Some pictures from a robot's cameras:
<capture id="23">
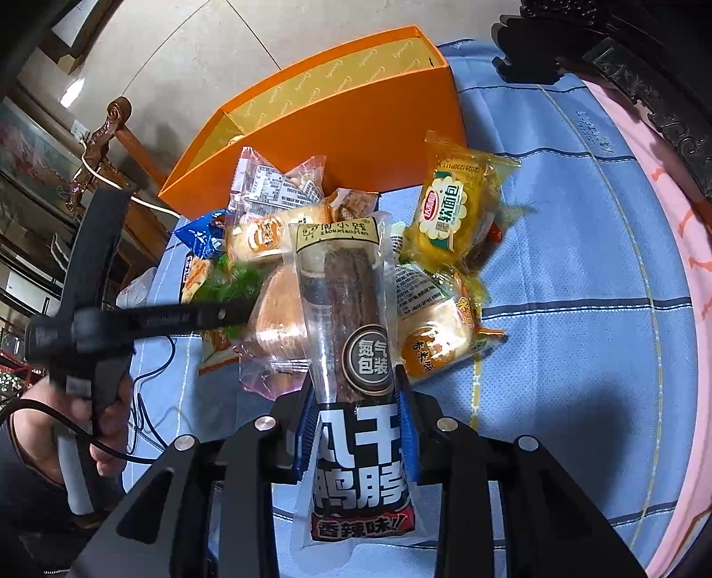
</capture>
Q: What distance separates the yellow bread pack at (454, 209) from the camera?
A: 15.3 centimetres
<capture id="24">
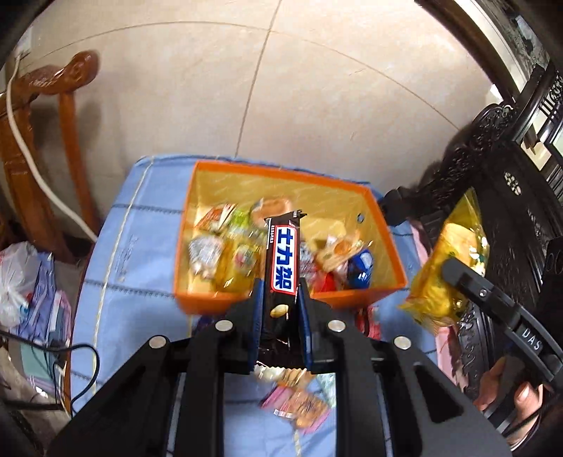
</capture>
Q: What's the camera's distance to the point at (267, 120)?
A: 39.6 centimetres
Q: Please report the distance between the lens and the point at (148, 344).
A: 6.3 centimetres
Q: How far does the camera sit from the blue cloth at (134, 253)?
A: 31.0 centimetres
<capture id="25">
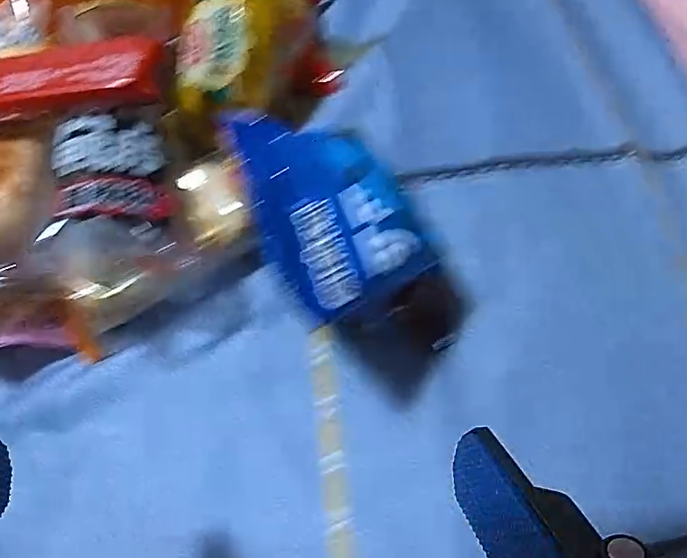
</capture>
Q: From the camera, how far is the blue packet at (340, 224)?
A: 15.1 centimetres
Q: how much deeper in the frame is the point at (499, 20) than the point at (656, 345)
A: 8.1 centimetres
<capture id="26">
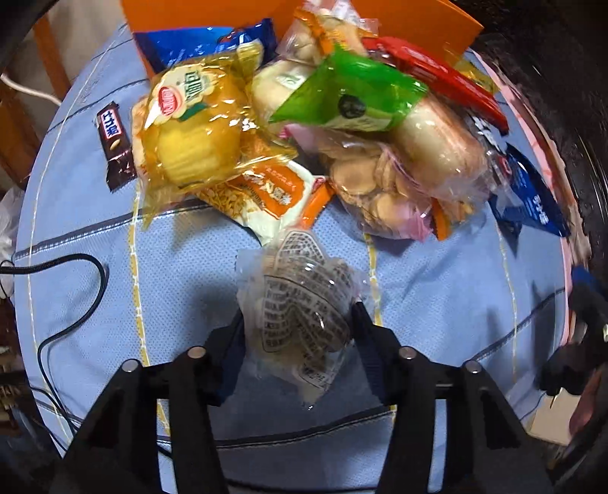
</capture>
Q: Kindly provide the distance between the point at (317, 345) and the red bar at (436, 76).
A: 15.0 centimetres
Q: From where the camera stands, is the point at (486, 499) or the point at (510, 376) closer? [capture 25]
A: the point at (486, 499)
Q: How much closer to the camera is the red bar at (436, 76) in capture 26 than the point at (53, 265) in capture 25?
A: 8.8 centimetres
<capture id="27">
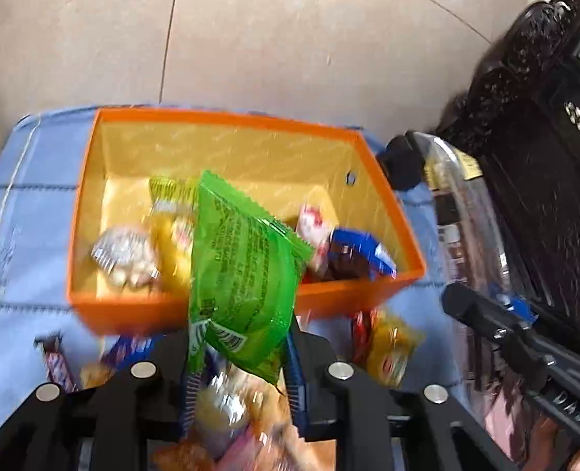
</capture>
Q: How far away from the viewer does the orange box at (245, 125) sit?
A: 36.0 centimetres
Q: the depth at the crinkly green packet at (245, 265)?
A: 10.2 centimetres
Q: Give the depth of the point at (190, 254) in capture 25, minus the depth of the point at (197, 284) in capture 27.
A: 9.1 centimetres
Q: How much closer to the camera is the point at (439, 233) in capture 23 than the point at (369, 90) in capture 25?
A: 9.6 centimetres
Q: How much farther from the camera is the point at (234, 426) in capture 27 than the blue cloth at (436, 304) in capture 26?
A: 9.5 centimetres
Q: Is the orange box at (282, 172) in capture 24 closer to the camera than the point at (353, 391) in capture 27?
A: no
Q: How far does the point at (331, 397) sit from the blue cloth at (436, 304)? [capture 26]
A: 9.8 centimetres
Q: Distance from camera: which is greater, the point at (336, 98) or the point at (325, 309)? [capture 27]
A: the point at (336, 98)
